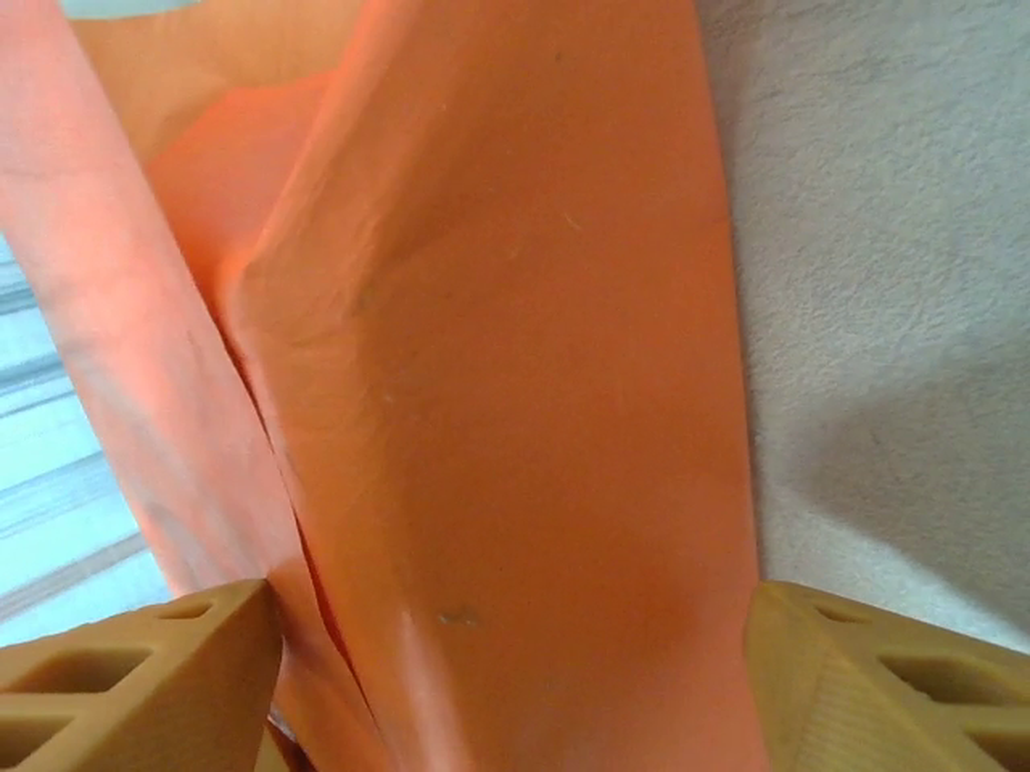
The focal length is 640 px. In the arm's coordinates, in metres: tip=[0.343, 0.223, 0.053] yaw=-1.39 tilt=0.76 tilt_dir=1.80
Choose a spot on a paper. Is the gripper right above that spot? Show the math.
Paper: pixel (515, 370)
Going straight down, the gripper lands at: (515, 610)
Error right in the image: about -0.002 m
Error up in the image: about 0.038 m
Image right, in the arm's axes = (cos(yaw), sin(yaw)) = (cos(-1.39), sin(-1.39)) = (0.180, -0.984)
Image up, in the arm's axes = (-sin(yaw), cos(yaw)) = (0.984, 0.180)
Move = error right * image right + error up * image up = -0.002 * (0.180, -0.984) + 0.038 * (0.984, 0.180) = (0.037, 0.009) m
New position = tip + move = (0.343, 0.223) + (0.037, 0.009) = (0.380, 0.232) m
Length of the move = sqrt(0.037^2 + 0.009^2) = 0.038 m
Lined up (within 0.02 m)? 0.038 >= 0.02, so no
